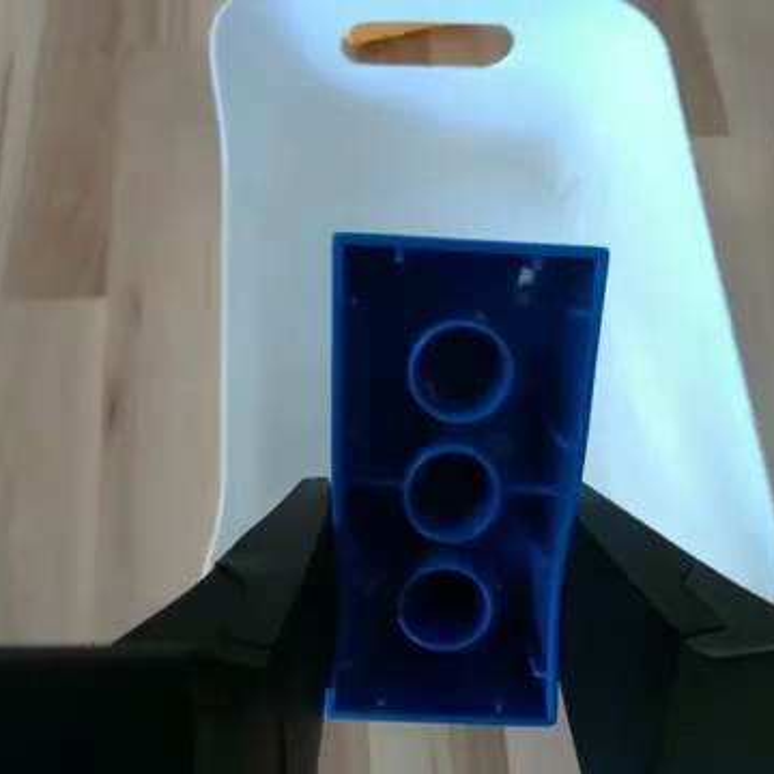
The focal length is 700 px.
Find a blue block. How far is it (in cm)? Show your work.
Location: (467, 314)
Edges: (449, 720), (471, 241)
Span in the image = sqrt((471 - 449)^2 + (720 - 241)^2) = 480 px
Actual span ≈ 6.1 cm
Depth = focal length * actual span / span in the image = 700 * 6.1 / 480 = 8.9 cm
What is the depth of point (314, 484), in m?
0.101
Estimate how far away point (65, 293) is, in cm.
25.7
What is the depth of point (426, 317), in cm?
8.4
